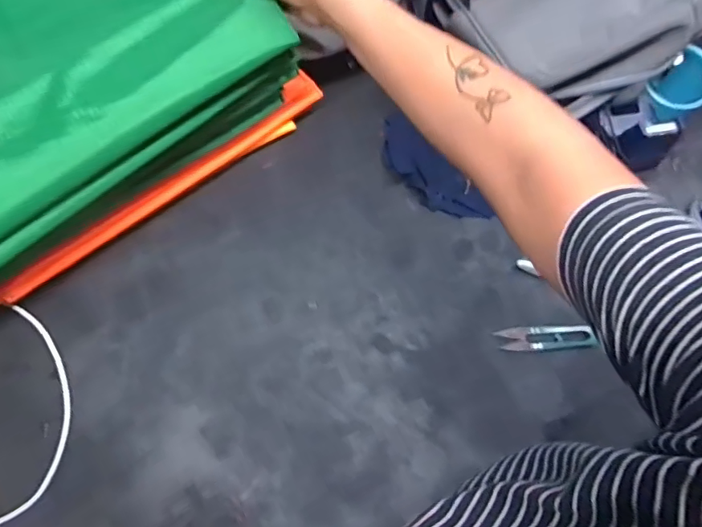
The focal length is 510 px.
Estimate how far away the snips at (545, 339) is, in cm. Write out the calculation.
Opposite edges: (493, 335), (593, 332)
Physical size ≈ 10.1 cm
Size in the image = sqrt((593 - 493)^2 + (335 - 332)^2) = 100 px
Distance = focal length * physical size / size in the image = 510 * 10.1 / 100 = 51.5 cm
